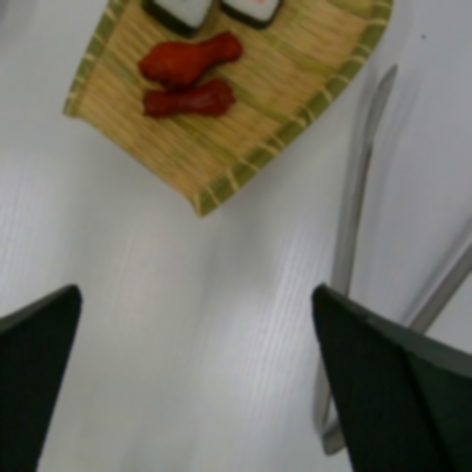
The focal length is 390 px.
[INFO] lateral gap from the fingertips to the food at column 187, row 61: 0.6 cm left
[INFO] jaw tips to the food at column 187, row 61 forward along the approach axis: 16.8 cm
